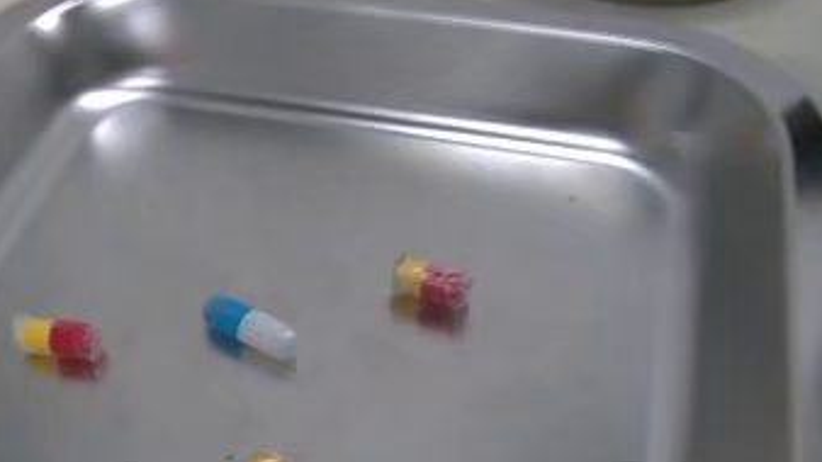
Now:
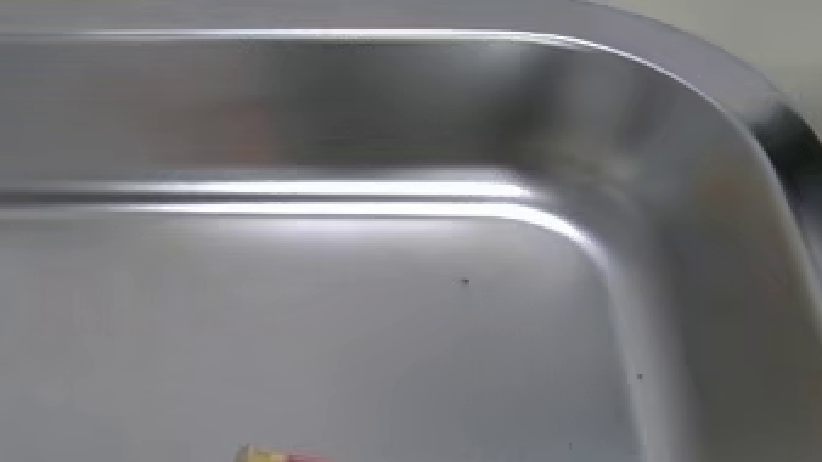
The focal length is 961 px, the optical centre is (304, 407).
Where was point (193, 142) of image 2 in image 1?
[407, 87]
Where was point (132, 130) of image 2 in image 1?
[370, 73]
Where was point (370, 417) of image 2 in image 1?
[486, 259]
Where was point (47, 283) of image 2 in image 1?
[297, 157]
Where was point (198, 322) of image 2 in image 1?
[388, 193]
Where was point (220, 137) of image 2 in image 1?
[425, 86]
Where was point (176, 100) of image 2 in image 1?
[402, 58]
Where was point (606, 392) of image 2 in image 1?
[645, 271]
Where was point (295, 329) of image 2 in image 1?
[449, 206]
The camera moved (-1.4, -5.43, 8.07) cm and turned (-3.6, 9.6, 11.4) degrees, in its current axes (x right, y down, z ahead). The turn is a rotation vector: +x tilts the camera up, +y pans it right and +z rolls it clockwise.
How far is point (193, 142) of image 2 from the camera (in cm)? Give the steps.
Same point in image 1: (407, 87)
Lens distortion: small
Corrected for the turn = (407, 87) rotated by (3.6, -9.6, -11.4) degrees = (174, 20)
Shift in y = 20 − 142 = -122 px
Pixels from centre = 20 − 407 = -387 px
Depth = (focal length × move down − pixels from centre × move ahead) / shift = (961 × (-5.43) − (-387) × 8.07) / (-122) = (-5218.23 − (-3123.09)) / (-122) = -2095.14 / (-122) = 17.2 cm
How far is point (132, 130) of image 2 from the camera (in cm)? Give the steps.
Same point in image 1: (370, 73)
Lens distortion: small
Corrected for the turn = (370, 73) rotated by (3.6, -9.6, -11.4) degrees = (133, 10)
Shift in y = 10 − 130 = -120 px
Pixels from centre = 10 − 407 = -397 px
Depth = (focal length × move down − pixels from centre × move ahead) / shift = (961 × (-5.43) − (-397) × 8.07) / (-120) = (-5218.23 − (-3203.79)) / (-120) = -2014.44 / (-120) = 16.8 cm
